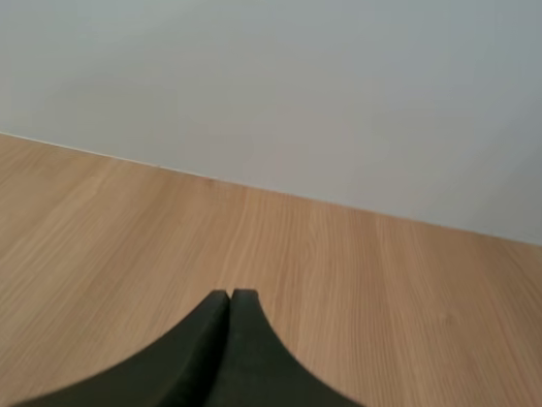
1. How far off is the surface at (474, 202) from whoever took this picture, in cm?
49.0 centimeters
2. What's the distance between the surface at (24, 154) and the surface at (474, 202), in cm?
56.0 centimeters
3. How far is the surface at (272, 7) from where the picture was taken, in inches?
15.8 inches
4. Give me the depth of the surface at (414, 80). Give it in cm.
42.0 centimeters
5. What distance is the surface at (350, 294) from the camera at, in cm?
38.2 centimeters
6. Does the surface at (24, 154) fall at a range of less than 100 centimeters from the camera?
yes
